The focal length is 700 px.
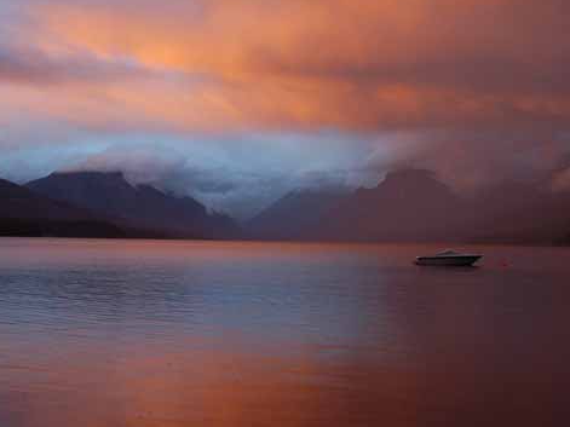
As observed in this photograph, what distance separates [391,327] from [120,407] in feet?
75.9

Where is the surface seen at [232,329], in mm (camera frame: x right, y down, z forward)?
(-2691, 5998, 36322)

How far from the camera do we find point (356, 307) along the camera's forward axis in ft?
164

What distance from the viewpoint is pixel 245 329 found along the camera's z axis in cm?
3641

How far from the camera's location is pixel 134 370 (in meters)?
24.1

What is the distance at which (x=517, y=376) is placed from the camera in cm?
2543

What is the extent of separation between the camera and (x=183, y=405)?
63.5 feet

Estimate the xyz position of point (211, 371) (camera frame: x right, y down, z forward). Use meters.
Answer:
(-2.57, 5.51, 24.45)

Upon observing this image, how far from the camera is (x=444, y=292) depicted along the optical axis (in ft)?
228

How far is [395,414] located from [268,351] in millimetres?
10804

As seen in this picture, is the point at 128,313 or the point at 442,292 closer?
the point at 128,313

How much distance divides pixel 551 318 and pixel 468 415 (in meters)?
30.1

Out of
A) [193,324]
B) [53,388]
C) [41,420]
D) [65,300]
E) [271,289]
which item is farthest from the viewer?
[271,289]

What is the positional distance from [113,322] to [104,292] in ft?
70.3

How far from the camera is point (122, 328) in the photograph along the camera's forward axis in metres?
35.3

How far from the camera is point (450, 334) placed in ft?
123

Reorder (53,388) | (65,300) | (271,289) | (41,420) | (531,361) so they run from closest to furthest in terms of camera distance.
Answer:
(41,420) → (53,388) → (531,361) → (65,300) → (271,289)

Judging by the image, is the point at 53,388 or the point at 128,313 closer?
the point at 53,388

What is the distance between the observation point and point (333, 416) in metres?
18.4

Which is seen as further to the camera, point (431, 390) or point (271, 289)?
point (271, 289)

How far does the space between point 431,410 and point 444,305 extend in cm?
3628

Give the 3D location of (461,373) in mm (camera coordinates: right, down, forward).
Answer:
(6372, 5771, 25727)

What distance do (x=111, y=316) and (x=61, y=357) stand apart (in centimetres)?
1470
